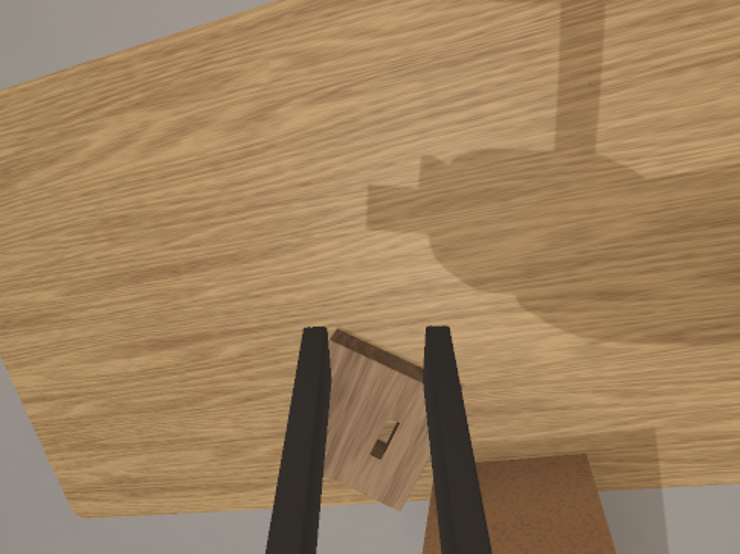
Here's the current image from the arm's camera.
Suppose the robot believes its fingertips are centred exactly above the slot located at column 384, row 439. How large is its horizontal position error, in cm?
11.8
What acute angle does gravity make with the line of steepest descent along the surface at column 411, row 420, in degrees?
90
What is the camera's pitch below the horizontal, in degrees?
69
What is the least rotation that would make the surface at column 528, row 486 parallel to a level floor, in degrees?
90
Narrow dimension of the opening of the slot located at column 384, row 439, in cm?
0.7
